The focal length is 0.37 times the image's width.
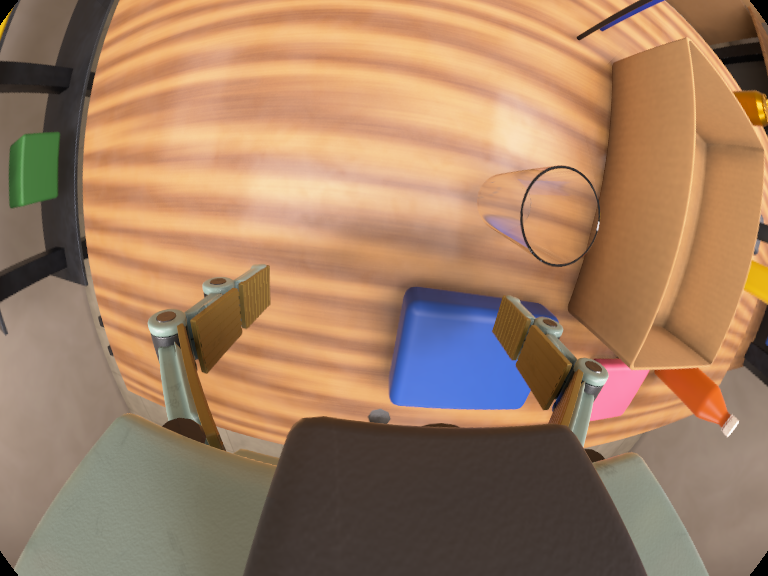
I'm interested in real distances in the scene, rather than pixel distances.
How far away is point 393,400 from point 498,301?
0.153m

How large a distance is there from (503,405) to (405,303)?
0.172 metres

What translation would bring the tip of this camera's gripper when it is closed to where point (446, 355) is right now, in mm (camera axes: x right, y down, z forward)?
(59, 56, 55)

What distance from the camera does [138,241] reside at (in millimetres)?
276

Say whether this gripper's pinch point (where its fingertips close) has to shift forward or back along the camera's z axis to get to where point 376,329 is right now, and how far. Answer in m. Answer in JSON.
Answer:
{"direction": "forward", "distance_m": 0.108}

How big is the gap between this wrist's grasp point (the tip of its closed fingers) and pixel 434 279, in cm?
10.2

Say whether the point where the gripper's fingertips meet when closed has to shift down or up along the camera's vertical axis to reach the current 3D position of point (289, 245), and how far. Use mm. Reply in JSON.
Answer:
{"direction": "up", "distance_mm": 53}

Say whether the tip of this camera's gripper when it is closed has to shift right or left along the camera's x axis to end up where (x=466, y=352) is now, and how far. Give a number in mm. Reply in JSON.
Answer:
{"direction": "right", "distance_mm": 79}

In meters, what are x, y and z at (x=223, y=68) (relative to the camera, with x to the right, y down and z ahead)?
(-0.176, -0.241, 0.205)

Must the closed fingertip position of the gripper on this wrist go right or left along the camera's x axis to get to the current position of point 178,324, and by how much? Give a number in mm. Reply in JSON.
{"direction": "left", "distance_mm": 96}

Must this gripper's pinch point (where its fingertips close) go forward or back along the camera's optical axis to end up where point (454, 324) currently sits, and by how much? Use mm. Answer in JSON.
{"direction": "forward", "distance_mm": 43}

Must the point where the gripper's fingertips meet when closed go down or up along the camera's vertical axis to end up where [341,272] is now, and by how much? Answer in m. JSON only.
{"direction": "up", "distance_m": 0.025}

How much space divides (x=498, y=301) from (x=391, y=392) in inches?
5.83

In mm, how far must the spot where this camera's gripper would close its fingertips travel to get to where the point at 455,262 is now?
113

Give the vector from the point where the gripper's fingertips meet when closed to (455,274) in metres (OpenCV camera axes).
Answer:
(0.074, -0.023, 0.083)

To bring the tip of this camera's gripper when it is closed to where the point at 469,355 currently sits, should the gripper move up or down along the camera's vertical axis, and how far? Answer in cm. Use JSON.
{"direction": "down", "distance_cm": 5.7}

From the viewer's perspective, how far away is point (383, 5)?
0.600 ft

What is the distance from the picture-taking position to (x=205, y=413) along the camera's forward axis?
2.60 inches

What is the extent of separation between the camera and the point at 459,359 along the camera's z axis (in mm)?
262

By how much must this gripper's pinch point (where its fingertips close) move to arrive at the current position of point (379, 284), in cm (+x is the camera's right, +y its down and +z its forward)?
(-0.6, -1.2, 8.9)
